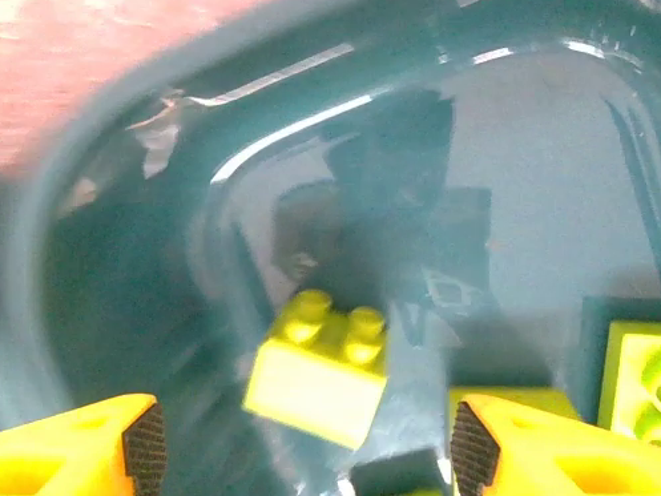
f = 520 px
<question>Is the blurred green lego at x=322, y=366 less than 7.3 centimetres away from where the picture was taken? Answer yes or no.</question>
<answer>no</answer>
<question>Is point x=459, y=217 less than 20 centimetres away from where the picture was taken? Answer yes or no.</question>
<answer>yes</answer>
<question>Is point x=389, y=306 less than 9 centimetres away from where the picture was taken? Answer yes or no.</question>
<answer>no</answer>
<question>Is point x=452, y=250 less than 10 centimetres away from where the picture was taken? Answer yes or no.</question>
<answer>no</answer>
